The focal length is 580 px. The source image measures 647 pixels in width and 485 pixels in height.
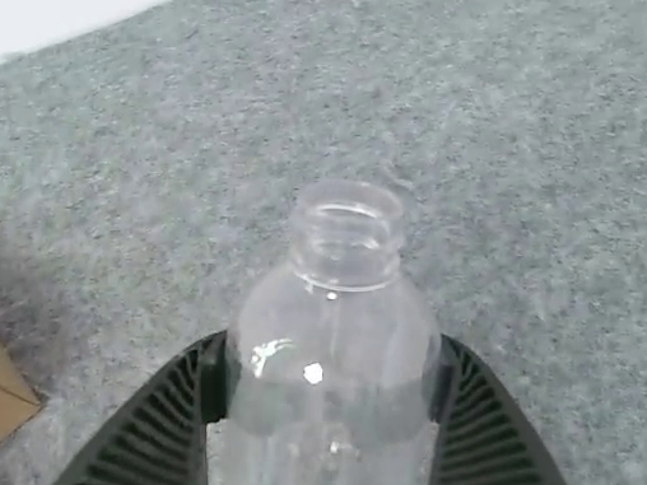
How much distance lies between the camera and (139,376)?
266mm

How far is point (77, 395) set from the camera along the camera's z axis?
0.27 m

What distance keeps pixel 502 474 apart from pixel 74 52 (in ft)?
1.25

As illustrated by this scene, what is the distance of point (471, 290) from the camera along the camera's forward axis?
263 millimetres

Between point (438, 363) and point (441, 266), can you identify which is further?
point (441, 266)

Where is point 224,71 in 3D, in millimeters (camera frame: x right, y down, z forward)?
(-59, -103, 350)

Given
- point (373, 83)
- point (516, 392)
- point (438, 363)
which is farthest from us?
point (373, 83)

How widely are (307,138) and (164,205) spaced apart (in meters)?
0.09

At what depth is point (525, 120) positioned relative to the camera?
304 mm

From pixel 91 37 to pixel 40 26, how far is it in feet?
0.12

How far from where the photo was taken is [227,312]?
0.902ft

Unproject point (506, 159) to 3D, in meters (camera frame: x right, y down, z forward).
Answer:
(0.092, -0.042, 0.293)

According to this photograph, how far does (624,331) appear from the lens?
0.805ft

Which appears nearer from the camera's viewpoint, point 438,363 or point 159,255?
point 438,363

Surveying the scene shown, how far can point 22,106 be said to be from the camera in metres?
0.36

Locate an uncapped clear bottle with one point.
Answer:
(336, 334)

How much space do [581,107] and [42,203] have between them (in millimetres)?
294

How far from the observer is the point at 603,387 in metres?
0.24
